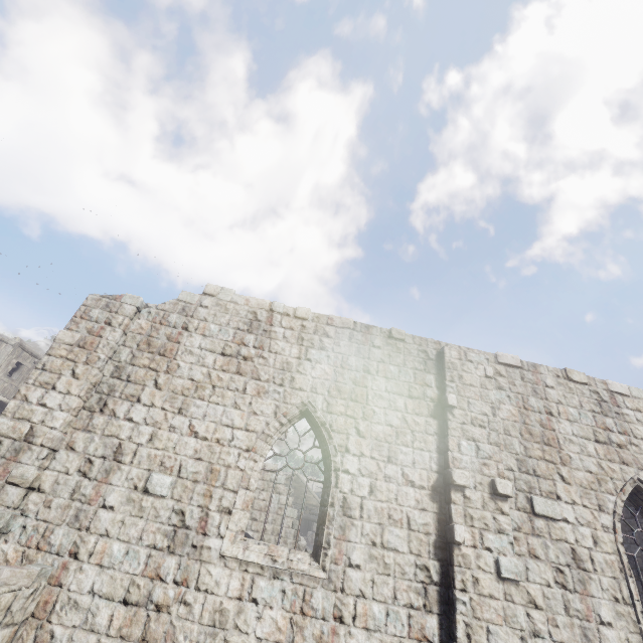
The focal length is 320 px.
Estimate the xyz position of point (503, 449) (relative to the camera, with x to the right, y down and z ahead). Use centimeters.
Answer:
(446, 316, 787)

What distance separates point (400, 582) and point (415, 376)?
4425 mm

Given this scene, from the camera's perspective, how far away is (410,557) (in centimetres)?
646

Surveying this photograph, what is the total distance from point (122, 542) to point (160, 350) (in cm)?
406

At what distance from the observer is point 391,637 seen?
19.0 ft

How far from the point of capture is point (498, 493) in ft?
22.6

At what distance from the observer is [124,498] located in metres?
6.47

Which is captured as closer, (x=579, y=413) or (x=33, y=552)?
(x=33, y=552)

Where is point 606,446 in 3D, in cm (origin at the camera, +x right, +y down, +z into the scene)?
(736, 326, 829)

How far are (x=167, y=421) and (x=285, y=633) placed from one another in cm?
465

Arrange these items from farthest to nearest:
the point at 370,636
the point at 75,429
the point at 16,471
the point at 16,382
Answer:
the point at 16,382
the point at 75,429
the point at 16,471
the point at 370,636

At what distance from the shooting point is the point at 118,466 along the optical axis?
675 centimetres

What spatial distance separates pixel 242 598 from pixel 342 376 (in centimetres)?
486

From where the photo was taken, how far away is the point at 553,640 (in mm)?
5986

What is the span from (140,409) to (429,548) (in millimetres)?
6952

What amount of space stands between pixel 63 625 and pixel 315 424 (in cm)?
553

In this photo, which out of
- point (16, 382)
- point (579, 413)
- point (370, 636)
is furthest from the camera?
point (16, 382)

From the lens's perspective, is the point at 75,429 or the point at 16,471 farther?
the point at 75,429

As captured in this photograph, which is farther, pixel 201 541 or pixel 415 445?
pixel 415 445

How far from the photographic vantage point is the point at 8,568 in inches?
199

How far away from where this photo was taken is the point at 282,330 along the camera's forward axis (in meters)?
9.02

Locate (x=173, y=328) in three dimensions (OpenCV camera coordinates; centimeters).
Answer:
(-394, 22, 859)

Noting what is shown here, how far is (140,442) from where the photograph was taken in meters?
7.04
